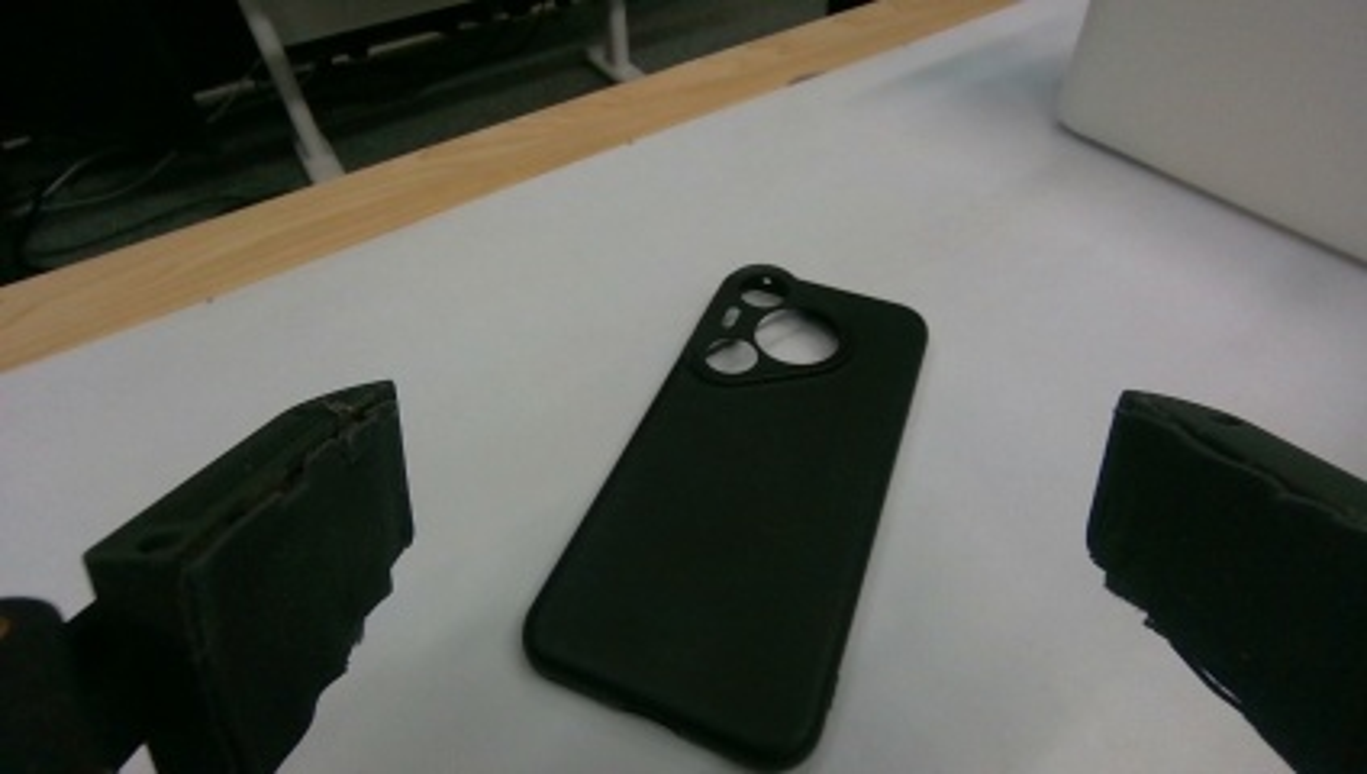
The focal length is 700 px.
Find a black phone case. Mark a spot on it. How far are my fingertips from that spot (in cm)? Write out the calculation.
Where the fingertips would meet: at (743, 435), depth: about 11.4 cm
Black phone case: at (691, 614), depth: about 17.7 cm
Ahead = object depth - fingertip depth = 17.7 - 11.4 = 6.3 cm
Right of the fingertips: about -0.8 cm
Down from the fingertips: about 5.0 cm
Straight-line distance = sqrt(ahead^2 + right^2 + down^2) = sqrt(6.3^2 + (-0.8)^2 + 5.0^2) = 8.1 cm
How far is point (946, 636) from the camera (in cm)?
18.2
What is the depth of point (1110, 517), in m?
0.09
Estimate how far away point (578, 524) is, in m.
0.19
